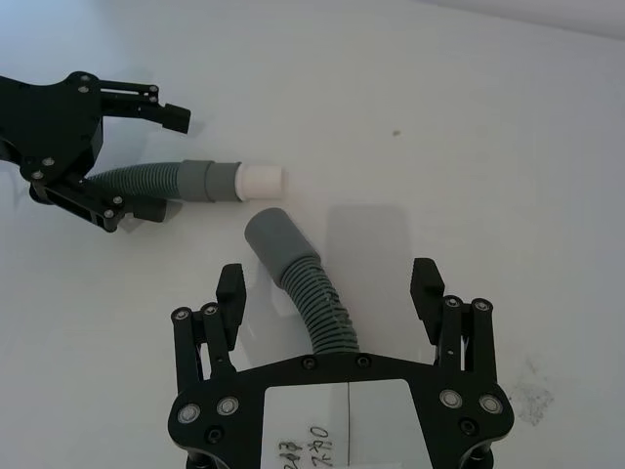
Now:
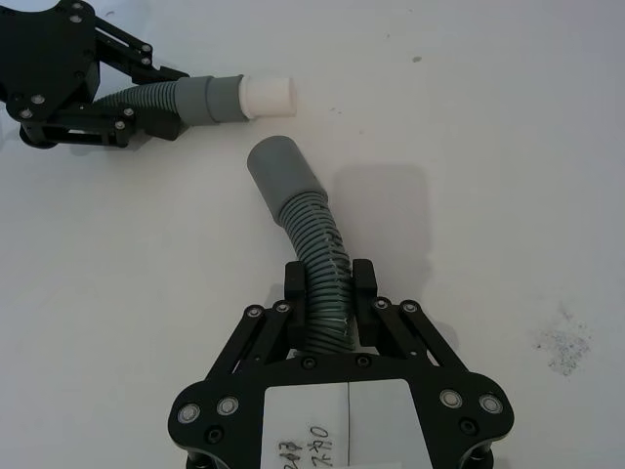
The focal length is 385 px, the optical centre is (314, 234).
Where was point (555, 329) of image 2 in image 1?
[523, 382]
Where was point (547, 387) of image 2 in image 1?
[519, 435]
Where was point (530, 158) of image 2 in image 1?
[498, 227]
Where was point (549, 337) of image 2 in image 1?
[519, 389]
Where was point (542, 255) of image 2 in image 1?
[510, 315]
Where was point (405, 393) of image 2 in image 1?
on the gripper
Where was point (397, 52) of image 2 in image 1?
[381, 130]
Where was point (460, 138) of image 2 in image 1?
[437, 209]
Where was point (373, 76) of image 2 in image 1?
[360, 152]
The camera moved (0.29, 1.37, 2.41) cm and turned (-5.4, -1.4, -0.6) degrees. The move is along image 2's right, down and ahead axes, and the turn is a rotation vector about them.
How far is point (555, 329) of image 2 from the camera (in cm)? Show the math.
Same point in image 1: (523, 382)
Lens distortion: small
Corrected for the turn = (523, 382) rotated by (5.4, 1.4, 0.6) degrees = (527, 346)
Parallax in x = 527 - 555 = -28 px
Pixels from centre = 527 - 314 = 213 px
Depth = (focal length * move right - pixels from centre * move ahead) / parallax = (385 * 0.29 - 213 * 2.41) / (-28) = (111.65 - 513.33) / (-28) = -401.68 / (-28) = 14.3 cm
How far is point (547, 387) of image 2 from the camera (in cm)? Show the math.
Same point in image 1: (519, 435)
Lens distortion: small
Corrected for the turn = (519, 435) rotated by (5.4, 1.4, 0.6) degrees = (520, 395)
Parallax in x = 520 - 547 = -27 px
Pixels from centre = 520 - 314 = 206 px
Depth = (focal length * move right - pixels from centre * move ahead) / parallax = (385 * 0.29 - 206 * 2.41) / (-27) = (111.65 - 496.46) / (-27) = -384.81 / (-27) = 14.3 cm
